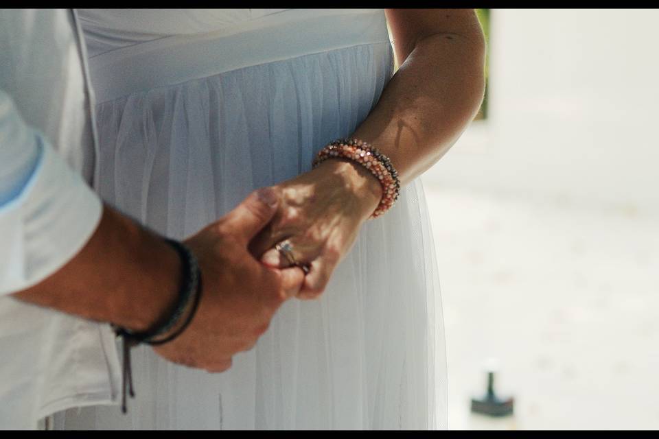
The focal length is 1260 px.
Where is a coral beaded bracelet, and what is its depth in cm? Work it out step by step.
Position in the image: (369, 164)
Opposite edges: (334, 140), (398, 194)
Size in pixels = sqrt((398 - 334)^2 + (194 - 140)^2) = 84 px
Real size: about 6.5 cm
Depth = focal length * real size / size in pixels = 1260 * 6.5 / 84 = 97.5 cm
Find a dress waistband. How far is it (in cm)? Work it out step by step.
Position in the image: (231, 48)
Opposite edges: (91, 77), (384, 19)
Size in pixels = sqrt((384 - 91)^2 + (77 - 19)^2) = 299 px
Real size: about 23.4 cm
Depth = focal length * real size / size in pixels = 1260 * 23.4 / 299 = 98.6 cm
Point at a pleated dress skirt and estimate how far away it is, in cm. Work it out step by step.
Position in the image: (237, 150)
Opposite edges: (209, 33), (340, 428)
Size in pixels = sqrt((340 - 209)^2 + (428 - 33)^2) = 416 px
Real size: about 33.7 cm
Depth = focal length * real size / size in pixels = 1260 * 33.7 / 416 = 102.1 cm
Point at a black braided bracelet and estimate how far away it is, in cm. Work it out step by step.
Position in the image: (169, 317)
Opposite edges: (121, 411), (195, 258)
Size in pixels = sqrt((195 - 121)^2 + (411 - 258)^2) = 170 px
Real size: about 11.1 cm
Depth = focal length * real size / size in pixels = 1260 * 11.1 / 170 = 82.3 cm
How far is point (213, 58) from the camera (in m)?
0.986
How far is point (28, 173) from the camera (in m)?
0.781
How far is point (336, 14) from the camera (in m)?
1.044
